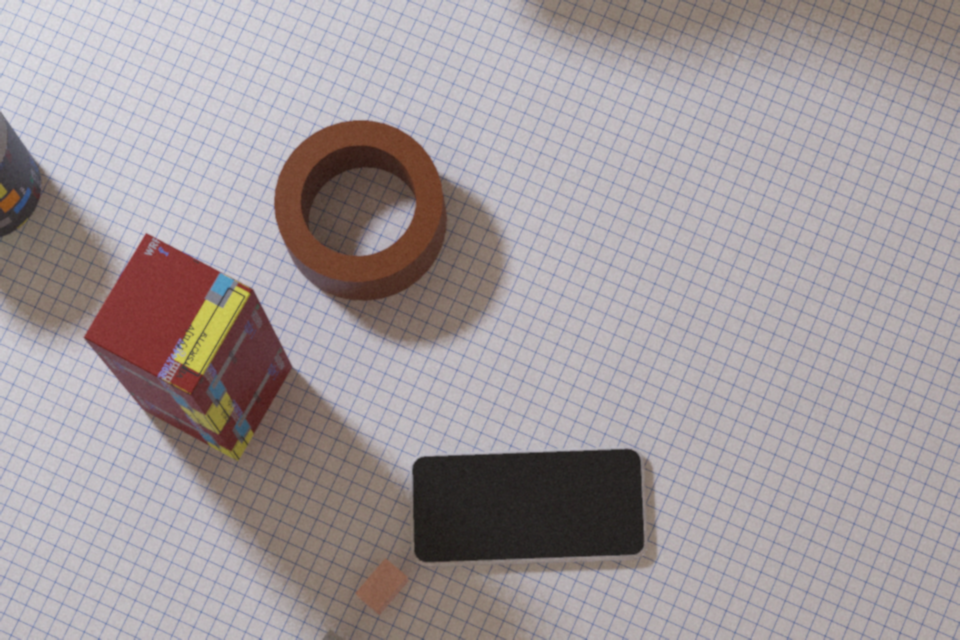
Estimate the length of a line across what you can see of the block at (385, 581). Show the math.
Real size ≈ 3.0 cm
Opposite edges: (366, 604), (397, 569)
Apparent size = √((397 - 366)² + (604 - 569)²) = 47 px
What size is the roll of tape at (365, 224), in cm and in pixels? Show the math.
Real size ≈ 11.8 cm
Opposite edges: (333, 125), (389, 295)
Apparent size = √((389 - 333)² + (295 - 125)²) = 179 px
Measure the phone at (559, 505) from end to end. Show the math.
Real size ≈ 15.3 cm
Opposite edges: (410, 511), (645, 502)
Apparent size = √((645 - 410)² + (511 - 502)²) = 235 px
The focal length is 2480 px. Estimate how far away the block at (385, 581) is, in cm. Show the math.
Depth = focal length × real size / apparent size = 2480 × 3.0 / 47 = 158.3 cm
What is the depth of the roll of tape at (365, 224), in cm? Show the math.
Depth = focal length × real size / apparent size = 2480 × 11.8 / 179 = 163.5 cm
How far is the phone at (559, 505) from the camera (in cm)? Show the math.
Depth = focal length × real size / apparent size = 2480 × 15.3 / 235 = 161.5 cm
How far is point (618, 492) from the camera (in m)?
1.612
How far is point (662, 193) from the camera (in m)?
1.670
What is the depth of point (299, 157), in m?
1.637
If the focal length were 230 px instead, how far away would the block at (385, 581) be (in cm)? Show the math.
Depth = focal length × real size / apparent size = 230 × 3.0 / 47 = 14.7 cm
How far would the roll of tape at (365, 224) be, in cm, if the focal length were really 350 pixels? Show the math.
Depth = focal length × real size / apparent size = 350 × 11.8 / 179 = 23.1 cm
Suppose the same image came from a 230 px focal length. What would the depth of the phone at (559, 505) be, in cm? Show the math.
Depth = focal length × real size / apparent size = 230 × 15.3 / 235 = 15.0 cm
